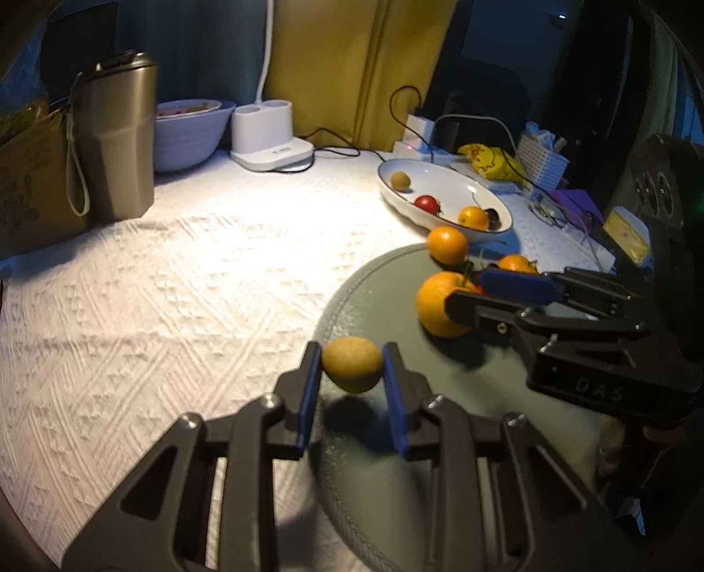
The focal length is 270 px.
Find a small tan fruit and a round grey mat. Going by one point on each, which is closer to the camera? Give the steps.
Small tan fruit: at (352, 369), depth ≈ 10.7 cm
Round grey mat: at (378, 298), depth ≈ 18.8 cm
Depths: 10.7 < 18.8
Closer: small tan fruit
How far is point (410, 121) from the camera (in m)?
0.397
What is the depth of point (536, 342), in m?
0.088
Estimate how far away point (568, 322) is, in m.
0.084
